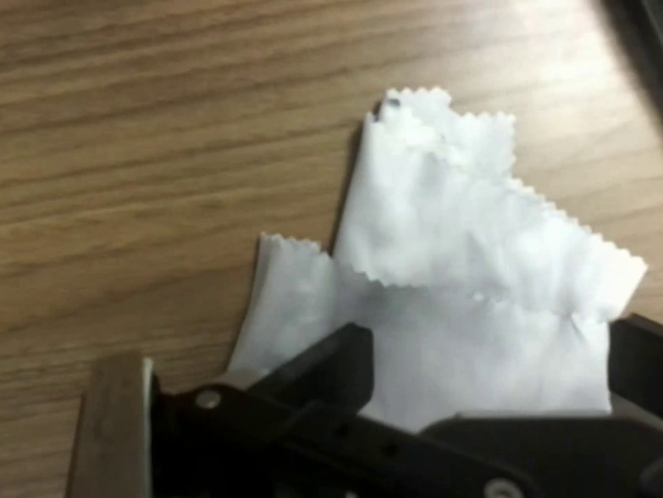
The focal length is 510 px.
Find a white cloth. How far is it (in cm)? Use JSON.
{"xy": [474, 355], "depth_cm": 15.8}
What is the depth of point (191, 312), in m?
0.158
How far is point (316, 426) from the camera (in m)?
0.093
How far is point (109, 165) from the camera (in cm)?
15.5
